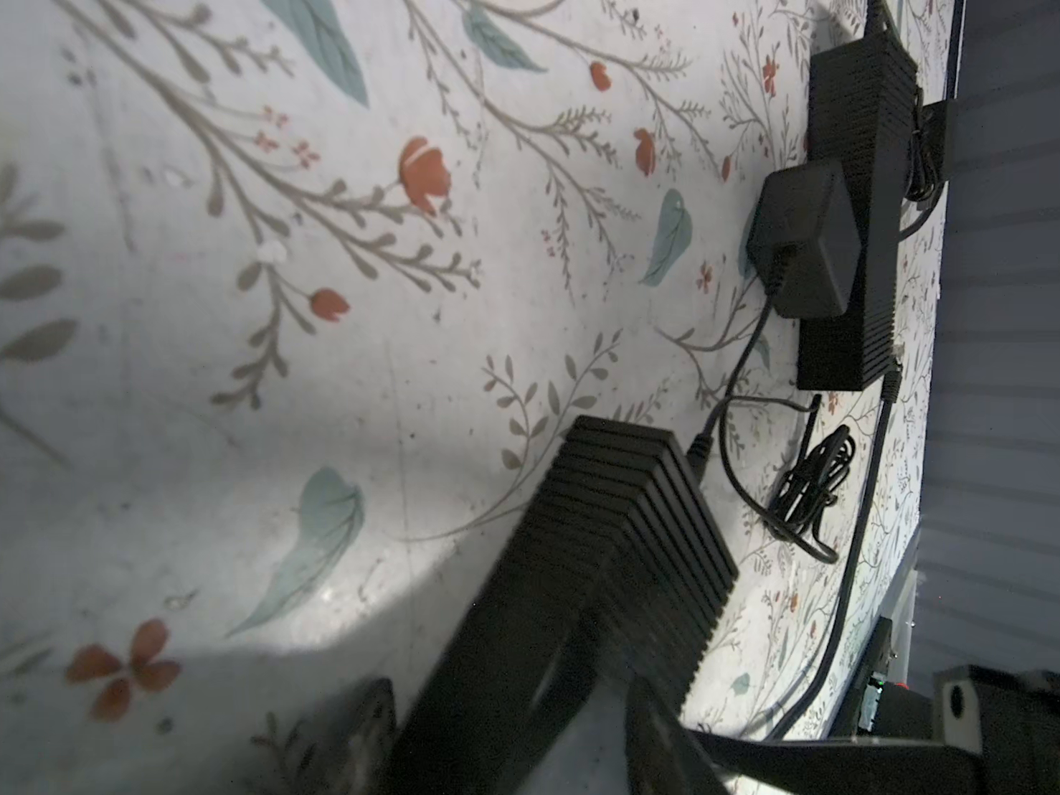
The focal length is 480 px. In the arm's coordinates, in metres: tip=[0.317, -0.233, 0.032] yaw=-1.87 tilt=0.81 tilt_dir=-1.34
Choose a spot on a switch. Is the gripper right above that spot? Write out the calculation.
Switch: pixel (625, 536)
Going straight down, the gripper lands at: (504, 710)
Offset right in the image ≈ 0.028 m
Offset up in the image ≈ 0.028 m
Image right, in the arm's axes = (cos(yaw), sin(yaw)) = (cos(-1.87), sin(-1.87)) = (-0.295, -0.956)
Image up, in the arm's axes = (-sin(yaw), cos(yaw)) = (0.956, -0.295)
Move = offset right × image right + offset up × image up = 0.028 × (-0.295, -0.956) + 0.028 × (0.956, -0.295) = (0.019, -0.035) m
Goal = tip + move = (0.317, -0.233) + (0.019, -0.035) = (0.336, -0.268) m
Distance to move = √(0.019² + (-0.035)²) = 0.040 m
Lined up (within 0.02 m)? 0.040 ≥ 0.02, so no
